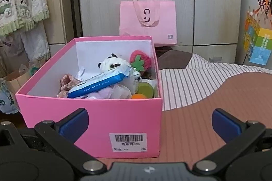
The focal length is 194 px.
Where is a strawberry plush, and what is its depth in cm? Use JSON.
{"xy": [140, 60], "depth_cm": 45.6}
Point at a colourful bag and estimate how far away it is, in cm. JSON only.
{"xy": [260, 43], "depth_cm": 81.9}
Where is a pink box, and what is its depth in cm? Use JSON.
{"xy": [118, 115], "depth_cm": 22.6}
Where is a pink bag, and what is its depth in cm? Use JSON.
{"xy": [149, 22], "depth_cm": 103.8}
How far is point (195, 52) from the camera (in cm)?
126.7
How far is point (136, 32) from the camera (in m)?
1.03
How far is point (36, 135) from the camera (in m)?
0.08
